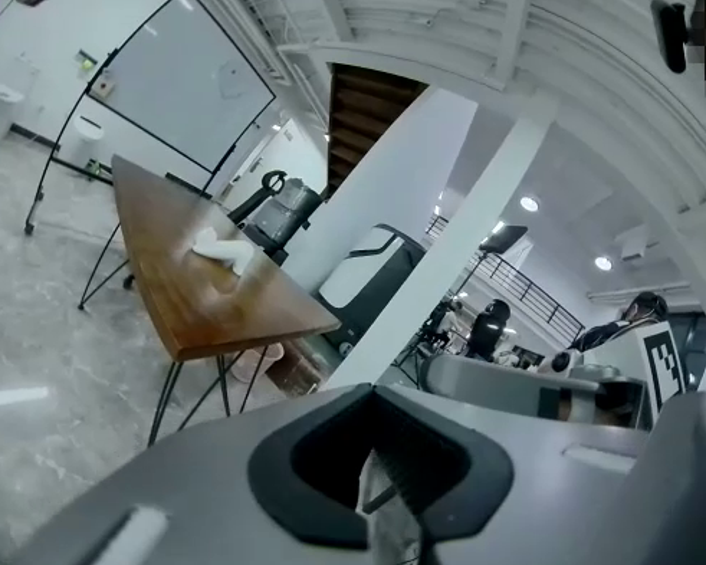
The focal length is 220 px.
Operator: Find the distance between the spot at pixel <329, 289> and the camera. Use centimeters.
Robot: ~177.3 cm.
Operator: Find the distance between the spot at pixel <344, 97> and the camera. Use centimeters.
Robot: ~228.0 cm.
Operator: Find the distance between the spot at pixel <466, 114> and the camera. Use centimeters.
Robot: ~227.0 cm.
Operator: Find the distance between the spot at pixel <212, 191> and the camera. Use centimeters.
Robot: ~321.0 cm.
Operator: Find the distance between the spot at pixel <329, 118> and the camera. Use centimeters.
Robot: ~257.5 cm.
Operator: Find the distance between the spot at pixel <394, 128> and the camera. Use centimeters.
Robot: ~150.0 cm.
